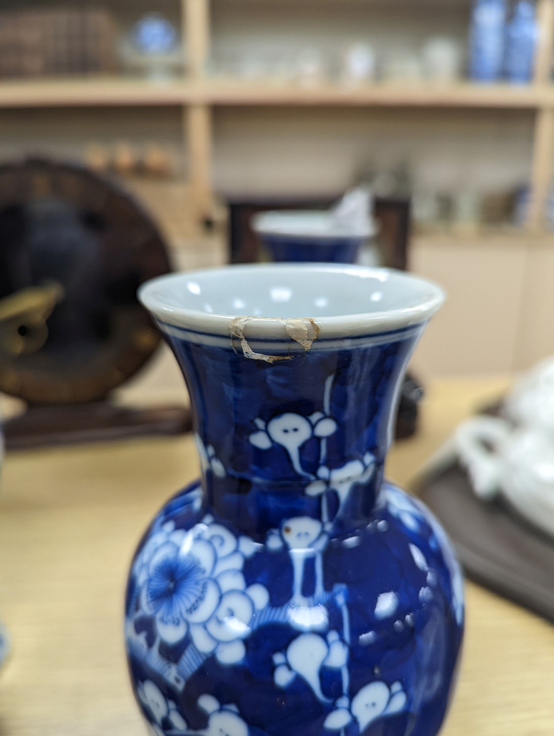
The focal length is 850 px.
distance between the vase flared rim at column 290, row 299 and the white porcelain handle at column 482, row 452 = 155 millimetres
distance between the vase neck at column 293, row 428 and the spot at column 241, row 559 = 40 millimetres
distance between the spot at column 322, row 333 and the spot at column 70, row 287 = 259 millimetres
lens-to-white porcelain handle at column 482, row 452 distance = 381 millimetres
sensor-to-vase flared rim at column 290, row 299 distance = 269 millimetres
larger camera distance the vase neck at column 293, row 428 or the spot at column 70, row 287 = the spot at column 70, row 287
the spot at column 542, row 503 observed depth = 329 millimetres
